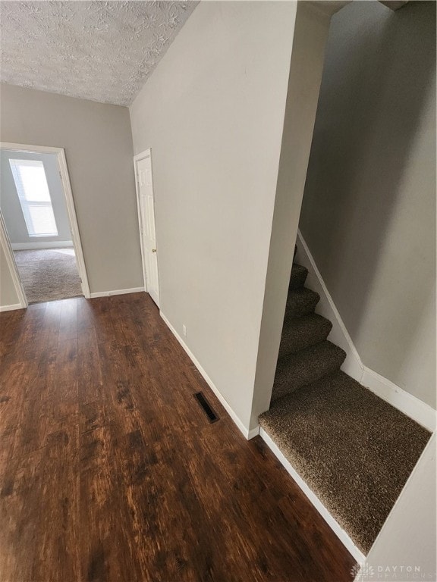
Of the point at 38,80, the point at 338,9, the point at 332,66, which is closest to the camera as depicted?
the point at 338,9

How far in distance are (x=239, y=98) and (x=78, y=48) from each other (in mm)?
1668

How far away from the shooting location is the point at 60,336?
8.71ft

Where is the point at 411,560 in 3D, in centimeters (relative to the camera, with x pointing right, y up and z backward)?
(56, -78, -65)

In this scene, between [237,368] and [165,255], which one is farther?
[165,255]

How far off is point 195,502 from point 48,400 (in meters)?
1.41

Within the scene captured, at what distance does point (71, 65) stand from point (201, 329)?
8.75 ft

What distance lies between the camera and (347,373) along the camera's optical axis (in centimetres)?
199

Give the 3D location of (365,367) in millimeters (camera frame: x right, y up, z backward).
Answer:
(1198, -628, -1844)

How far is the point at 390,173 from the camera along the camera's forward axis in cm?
153

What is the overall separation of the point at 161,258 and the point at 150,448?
6.39 feet

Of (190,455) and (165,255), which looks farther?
(165,255)

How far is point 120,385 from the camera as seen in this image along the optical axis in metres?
2.01

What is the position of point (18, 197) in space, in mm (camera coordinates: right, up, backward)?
(-5293, 2481, -5984)

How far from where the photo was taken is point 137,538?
110cm

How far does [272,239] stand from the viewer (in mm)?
1093

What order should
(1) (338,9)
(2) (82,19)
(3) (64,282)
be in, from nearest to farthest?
(1) (338,9) < (2) (82,19) < (3) (64,282)

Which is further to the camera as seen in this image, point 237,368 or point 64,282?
point 64,282

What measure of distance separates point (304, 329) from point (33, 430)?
7.20ft

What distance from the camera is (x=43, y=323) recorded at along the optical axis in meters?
2.89

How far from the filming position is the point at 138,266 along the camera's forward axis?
12.6ft

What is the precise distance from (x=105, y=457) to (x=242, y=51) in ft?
7.85

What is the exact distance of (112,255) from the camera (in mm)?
3598
